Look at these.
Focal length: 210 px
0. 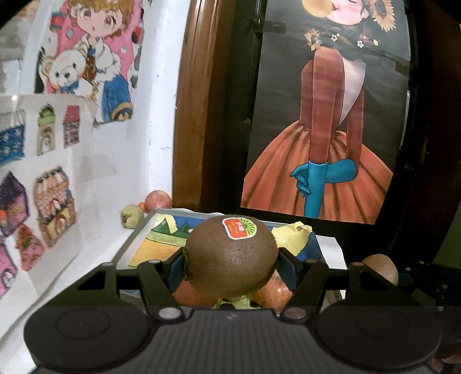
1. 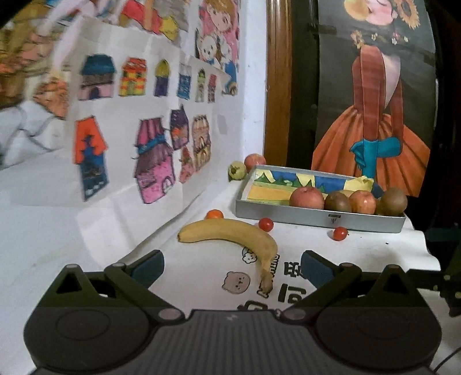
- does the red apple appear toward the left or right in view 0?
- left
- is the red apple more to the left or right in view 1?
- right
